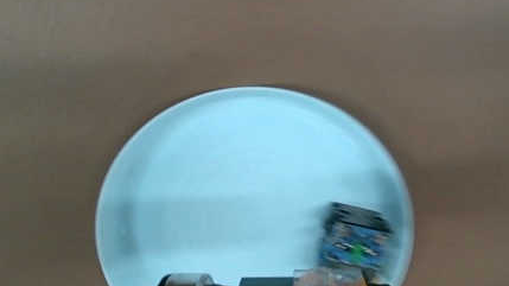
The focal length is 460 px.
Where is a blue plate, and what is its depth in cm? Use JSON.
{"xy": [223, 173], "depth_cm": 27.4}
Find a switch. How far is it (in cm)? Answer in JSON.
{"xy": [356, 237], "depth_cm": 26.2}
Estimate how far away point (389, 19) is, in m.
0.259
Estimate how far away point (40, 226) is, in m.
0.280
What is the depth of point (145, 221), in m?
0.278
